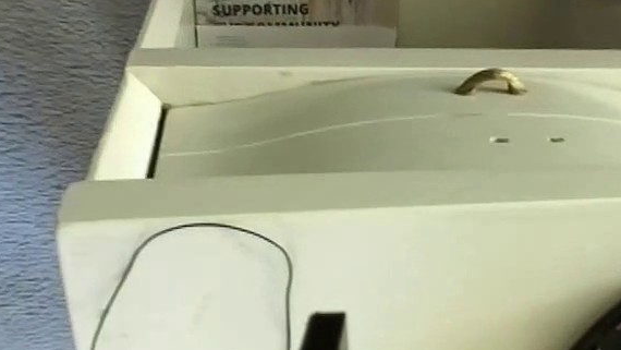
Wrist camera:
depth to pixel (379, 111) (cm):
52.8
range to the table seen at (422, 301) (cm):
38.2
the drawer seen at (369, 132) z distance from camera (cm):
50.0
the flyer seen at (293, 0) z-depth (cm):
94.3
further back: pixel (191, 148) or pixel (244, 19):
pixel (244, 19)
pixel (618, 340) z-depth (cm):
37.5
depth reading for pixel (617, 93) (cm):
60.4
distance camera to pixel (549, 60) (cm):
62.4
